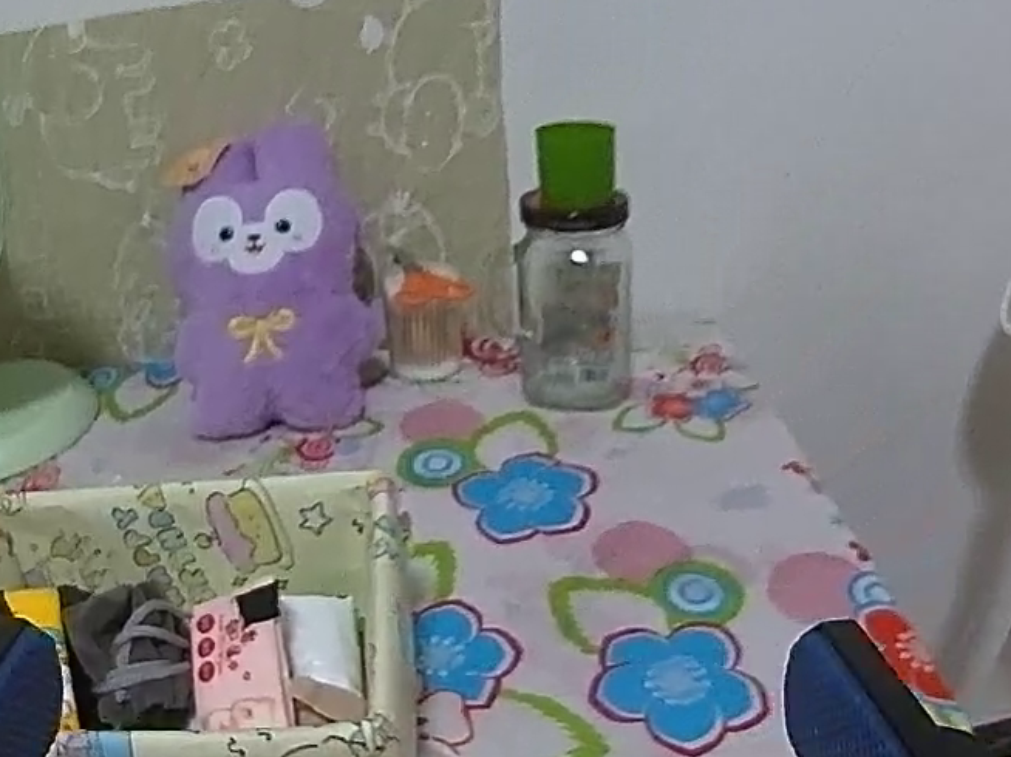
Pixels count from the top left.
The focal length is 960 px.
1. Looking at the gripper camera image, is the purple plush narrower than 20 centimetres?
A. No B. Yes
B. Yes
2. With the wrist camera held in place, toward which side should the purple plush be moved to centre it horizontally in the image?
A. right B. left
A. right
